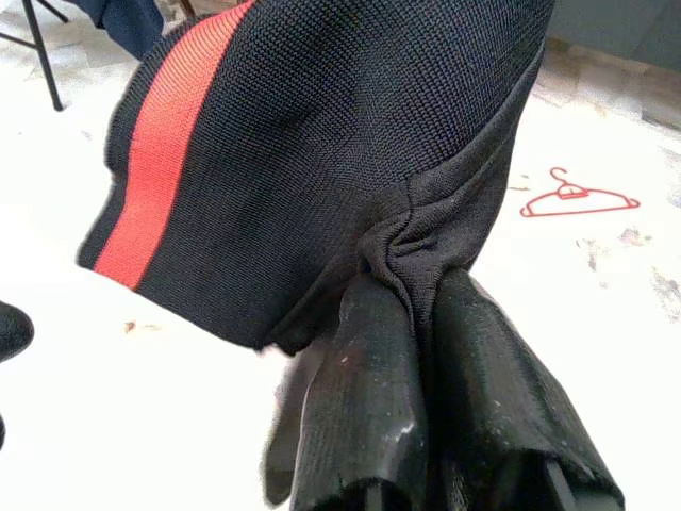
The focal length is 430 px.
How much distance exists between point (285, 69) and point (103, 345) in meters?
0.940

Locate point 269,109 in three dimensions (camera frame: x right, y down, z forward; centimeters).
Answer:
(-1.6, -3.0, 9.1)

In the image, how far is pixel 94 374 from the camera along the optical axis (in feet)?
2.726

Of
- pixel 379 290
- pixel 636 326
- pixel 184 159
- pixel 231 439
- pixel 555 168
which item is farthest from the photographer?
pixel 555 168

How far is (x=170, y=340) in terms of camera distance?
877 mm

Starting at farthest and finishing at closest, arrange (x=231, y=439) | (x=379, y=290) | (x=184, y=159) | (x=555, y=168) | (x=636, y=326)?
(x=555, y=168), (x=636, y=326), (x=231, y=439), (x=184, y=159), (x=379, y=290)

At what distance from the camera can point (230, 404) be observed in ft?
2.673

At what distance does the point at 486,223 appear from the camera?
0.095 metres

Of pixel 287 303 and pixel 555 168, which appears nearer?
pixel 287 303

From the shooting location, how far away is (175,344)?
874 mm

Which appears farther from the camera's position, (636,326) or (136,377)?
(636,326)

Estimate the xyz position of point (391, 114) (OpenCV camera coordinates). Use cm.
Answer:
(0.9, -2.7, 8.8)

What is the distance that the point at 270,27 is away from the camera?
0.084 metres

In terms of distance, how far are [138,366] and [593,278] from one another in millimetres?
1037

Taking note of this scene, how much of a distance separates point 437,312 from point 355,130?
43mm

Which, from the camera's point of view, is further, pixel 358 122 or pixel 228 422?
pixel 228 422

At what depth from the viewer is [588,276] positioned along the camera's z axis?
103.8 cm

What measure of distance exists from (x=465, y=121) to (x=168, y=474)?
2.776 feet

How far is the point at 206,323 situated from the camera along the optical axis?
0.111 metres

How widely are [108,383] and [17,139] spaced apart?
0.769 m

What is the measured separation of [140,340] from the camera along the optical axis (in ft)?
2.866

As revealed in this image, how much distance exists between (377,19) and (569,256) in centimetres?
113.3

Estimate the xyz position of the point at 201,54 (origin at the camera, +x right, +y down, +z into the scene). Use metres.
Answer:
(-0.030, -0.041, 0.090)
